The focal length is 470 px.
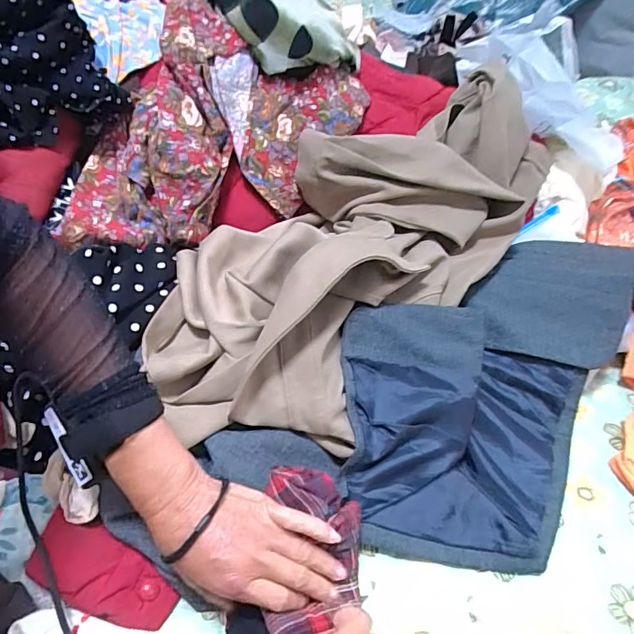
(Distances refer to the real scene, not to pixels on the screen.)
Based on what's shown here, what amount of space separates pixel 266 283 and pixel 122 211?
0.671 ft

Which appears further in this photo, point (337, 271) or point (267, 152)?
point (267, 152)

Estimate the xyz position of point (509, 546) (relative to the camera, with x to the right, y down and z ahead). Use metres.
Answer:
(0.172, 0.205, 0.419)

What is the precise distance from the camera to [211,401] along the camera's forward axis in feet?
1.43

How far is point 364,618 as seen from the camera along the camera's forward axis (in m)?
0.33

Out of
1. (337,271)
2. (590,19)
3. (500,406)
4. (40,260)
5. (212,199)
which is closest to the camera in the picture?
(40,260)

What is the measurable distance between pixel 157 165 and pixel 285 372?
0.950ft

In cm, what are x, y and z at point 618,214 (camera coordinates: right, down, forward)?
(43.8, -14.9, 68.2)

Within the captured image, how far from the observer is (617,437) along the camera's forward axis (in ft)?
1.72

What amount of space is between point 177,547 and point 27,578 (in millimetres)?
164

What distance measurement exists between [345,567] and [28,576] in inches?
10.44

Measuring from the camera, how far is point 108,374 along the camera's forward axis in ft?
1.04

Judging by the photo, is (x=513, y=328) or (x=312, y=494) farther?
(x=513, y=328)

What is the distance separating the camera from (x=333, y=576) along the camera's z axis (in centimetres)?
37.3

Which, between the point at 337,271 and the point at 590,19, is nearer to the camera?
the point at 337,271

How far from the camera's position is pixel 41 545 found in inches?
15.89

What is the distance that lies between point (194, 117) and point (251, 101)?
77 millimetres

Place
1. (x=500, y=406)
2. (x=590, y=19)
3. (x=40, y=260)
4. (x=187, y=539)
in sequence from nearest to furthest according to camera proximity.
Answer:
(x=40, y=260) < (x=187, y=539) < (x=500, y=406) < (x=590, y=19)

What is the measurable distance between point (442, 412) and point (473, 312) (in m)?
0.11

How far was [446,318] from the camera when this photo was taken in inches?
18.97

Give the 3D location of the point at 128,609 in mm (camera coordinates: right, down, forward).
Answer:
(-151, 234, 375)

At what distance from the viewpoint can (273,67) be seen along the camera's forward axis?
581mm

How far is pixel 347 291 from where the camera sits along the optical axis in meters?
0.47
